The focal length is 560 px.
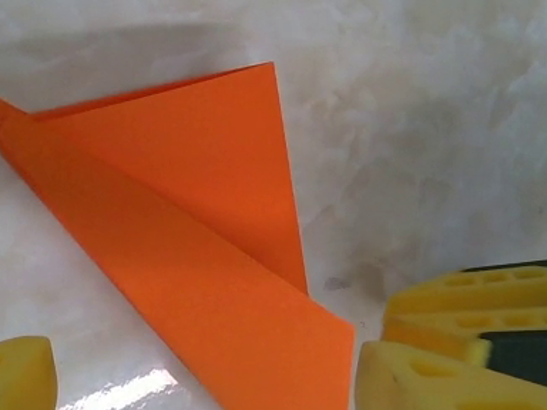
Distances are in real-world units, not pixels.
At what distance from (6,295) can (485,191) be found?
0.222 m

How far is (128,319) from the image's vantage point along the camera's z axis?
171mm

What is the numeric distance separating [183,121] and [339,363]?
0.095 m

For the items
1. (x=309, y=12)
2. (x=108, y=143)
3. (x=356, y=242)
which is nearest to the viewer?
(x=108, y=143)

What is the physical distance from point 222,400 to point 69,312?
0.059 metres

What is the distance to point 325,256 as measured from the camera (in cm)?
22.1

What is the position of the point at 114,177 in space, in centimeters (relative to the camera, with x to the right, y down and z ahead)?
(-4.3, -0.7, 14.9)

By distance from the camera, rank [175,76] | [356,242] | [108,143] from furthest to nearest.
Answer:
[356,242]
[175,76]
[108,143]

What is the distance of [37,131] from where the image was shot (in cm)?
13.9

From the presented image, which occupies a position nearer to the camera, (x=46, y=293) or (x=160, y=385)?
(x=46, y=293)

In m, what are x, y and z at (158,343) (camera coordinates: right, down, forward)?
(-0.037, 0.044, 0.179)

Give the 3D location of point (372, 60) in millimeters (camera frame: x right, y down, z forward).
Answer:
(40, -59, 230)

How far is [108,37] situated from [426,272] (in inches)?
6.76

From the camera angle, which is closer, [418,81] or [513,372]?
[513,372]

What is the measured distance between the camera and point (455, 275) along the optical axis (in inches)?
7.88

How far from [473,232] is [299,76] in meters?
0.127

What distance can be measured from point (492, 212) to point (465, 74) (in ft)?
0.227

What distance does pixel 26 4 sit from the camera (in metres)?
0.144

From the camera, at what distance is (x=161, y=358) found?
0.590 ft

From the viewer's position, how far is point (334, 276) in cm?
22.5

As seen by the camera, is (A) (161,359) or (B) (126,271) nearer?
(B) (126,271)

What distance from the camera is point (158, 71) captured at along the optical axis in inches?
6.72

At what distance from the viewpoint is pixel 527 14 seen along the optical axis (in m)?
0.299
